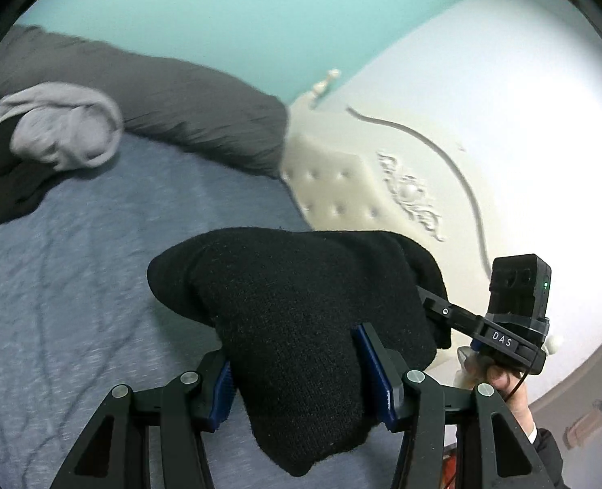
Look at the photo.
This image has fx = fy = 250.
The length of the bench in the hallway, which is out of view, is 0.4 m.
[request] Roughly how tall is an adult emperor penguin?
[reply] An adult emperor penguin stands roughly 1.1 to 1.2 metres tall.
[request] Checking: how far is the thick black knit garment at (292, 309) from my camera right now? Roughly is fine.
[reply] about 90 mm
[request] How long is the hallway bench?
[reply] 0.4 m
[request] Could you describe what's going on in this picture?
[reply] A black gripper is in front of a bed with blue-grey bedding, with a piece of thick black fabric between its jaws. Another gripper-like device, held by a person's hand, reaches in from the right. Behind them are a cream headboard and a pale turquoise and white wall.
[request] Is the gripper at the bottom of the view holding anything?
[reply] Yes, it has a piece of thick, fuzzy black fabric between its jaws.
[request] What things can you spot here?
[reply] I can see a bed with blue-grey bedding, a long dark grey pillow or cushion, a cream headboard, grey and black fabric items, two gripper devices and a person's hand.
